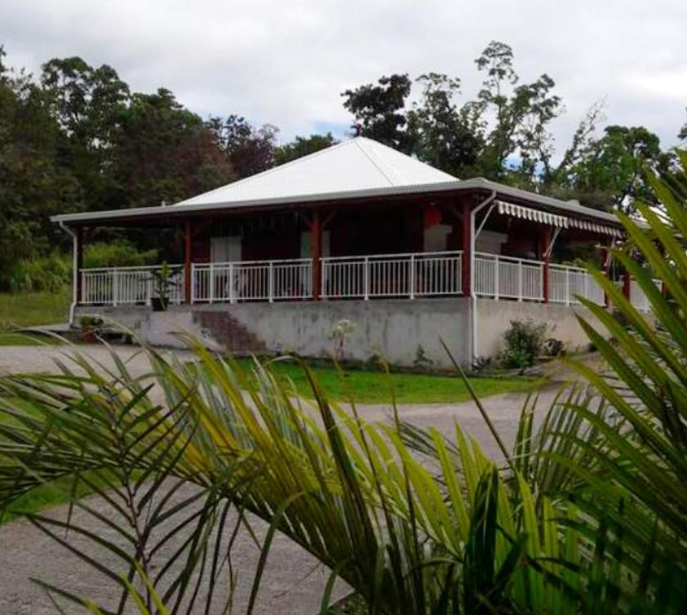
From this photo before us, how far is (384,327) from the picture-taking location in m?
19.8

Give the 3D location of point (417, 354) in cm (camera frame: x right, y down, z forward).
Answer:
(147, 94, 1928)

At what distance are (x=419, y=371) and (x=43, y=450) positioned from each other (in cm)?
1749

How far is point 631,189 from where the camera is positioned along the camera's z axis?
2.20 metres

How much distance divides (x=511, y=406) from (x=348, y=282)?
27.4 ft

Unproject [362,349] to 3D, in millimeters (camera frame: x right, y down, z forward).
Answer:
(395, 874, 19921)

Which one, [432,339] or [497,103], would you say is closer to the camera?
[432,339]

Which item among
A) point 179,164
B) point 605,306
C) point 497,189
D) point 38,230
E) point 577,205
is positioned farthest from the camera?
point 179,164

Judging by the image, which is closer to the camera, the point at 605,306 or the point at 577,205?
the point at 605,306

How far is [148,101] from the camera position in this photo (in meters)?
51.1

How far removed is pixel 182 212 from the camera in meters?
22.5

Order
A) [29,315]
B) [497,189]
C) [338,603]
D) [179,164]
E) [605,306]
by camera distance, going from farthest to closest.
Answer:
[179,164] → [29,315] → [497,189] → [338,603] → [605,306]

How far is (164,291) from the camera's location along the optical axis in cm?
2308

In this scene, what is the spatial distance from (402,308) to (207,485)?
18.0 meters

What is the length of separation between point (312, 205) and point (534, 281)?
532 centimetres

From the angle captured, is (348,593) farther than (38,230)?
No

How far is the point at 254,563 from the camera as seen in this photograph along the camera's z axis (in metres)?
5.38

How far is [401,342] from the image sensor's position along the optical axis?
19576mm

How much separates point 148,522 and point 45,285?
3400 cm

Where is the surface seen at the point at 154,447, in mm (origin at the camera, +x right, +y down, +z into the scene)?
(-320, 238, 1640)

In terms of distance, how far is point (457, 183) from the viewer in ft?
61.3

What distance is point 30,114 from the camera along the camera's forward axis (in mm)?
44303

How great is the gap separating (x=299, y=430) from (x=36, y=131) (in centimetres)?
4542
